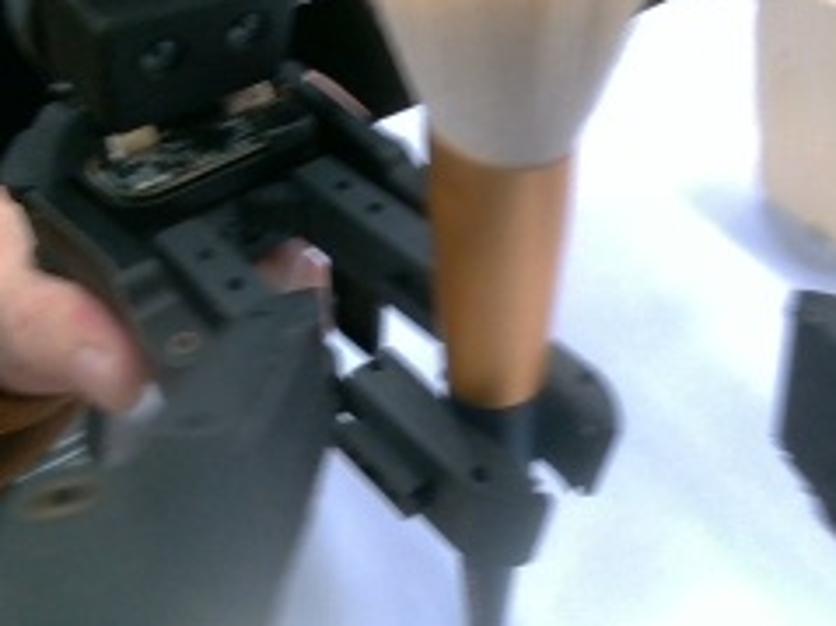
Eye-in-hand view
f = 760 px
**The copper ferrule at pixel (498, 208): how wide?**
Best guess: 18 mm.

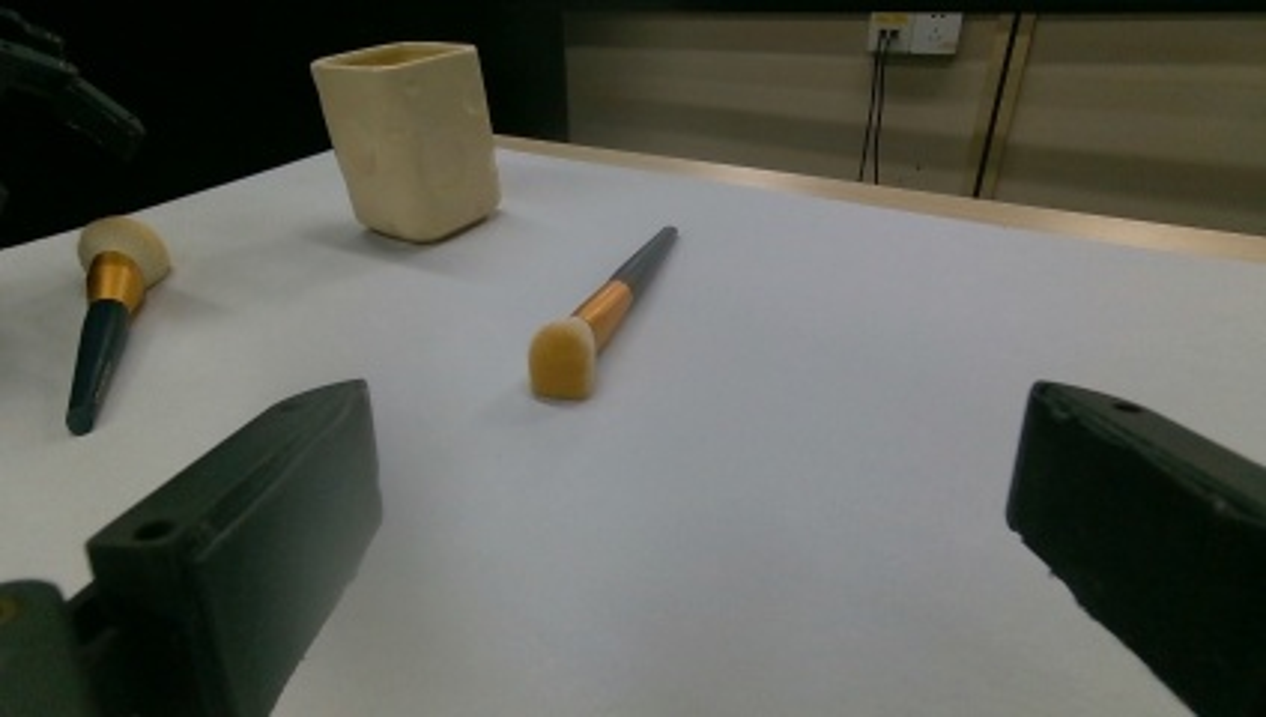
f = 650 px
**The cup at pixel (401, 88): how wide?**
Best guess: 95 mm.

